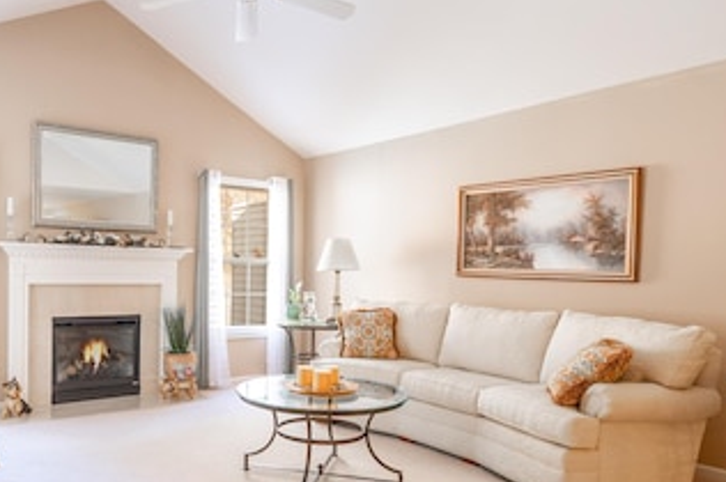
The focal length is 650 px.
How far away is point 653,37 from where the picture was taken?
4.27m

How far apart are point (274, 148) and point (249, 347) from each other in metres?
2.11

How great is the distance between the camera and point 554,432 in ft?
11.5

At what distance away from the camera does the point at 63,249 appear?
499 centimetres

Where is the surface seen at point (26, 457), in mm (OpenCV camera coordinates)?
(-2118, 1368, 3685)

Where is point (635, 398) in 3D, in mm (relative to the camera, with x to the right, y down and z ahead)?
(1354, 822, 3586)

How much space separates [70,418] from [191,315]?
5.32 ft

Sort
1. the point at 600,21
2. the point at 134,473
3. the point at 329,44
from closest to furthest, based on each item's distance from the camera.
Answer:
the point at 134,473 < the point at 600,21 < the point at 329,44

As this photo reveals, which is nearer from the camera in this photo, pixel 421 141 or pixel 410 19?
pixel 410 19

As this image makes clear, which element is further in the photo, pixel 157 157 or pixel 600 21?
pixel 157 157

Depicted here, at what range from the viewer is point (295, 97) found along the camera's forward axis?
601 cm

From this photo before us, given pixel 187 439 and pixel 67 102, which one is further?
pixel 67 102

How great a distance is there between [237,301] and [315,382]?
3.21 m

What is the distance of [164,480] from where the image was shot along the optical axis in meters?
3.45

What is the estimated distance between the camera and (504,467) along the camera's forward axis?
384cm

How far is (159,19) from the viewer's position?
5.53 m

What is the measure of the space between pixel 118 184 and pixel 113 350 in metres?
1.48

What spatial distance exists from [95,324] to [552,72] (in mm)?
4064

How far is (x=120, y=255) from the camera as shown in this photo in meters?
5.38

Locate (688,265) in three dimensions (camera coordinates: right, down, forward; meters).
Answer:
(1.92, 0.17, 4.38)

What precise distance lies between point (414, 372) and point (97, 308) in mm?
2733

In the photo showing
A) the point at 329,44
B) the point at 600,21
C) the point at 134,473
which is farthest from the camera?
the point at 329,44

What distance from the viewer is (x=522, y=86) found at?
501 cm
